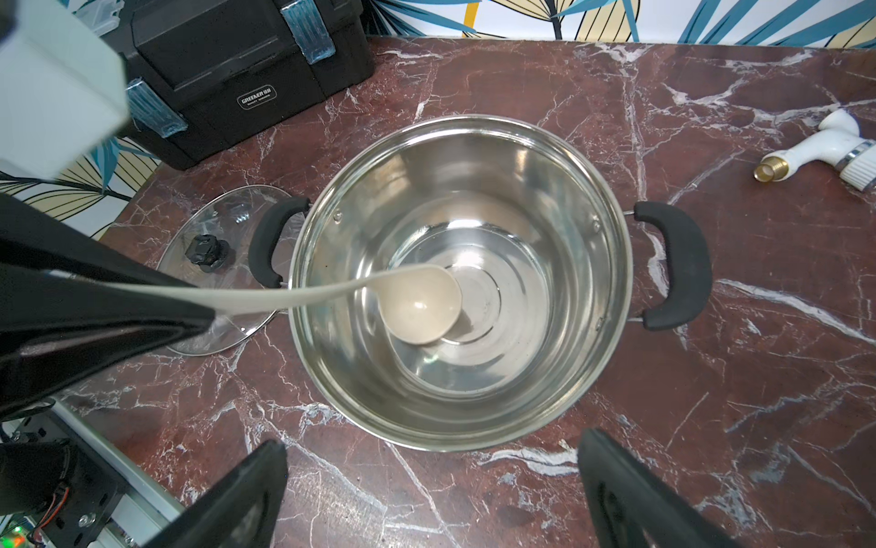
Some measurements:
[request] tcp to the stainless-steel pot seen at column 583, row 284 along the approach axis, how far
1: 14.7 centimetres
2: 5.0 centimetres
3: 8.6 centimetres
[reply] 1
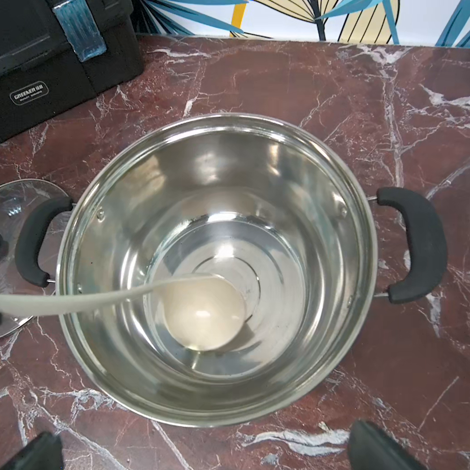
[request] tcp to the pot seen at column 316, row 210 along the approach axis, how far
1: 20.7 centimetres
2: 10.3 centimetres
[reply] 1
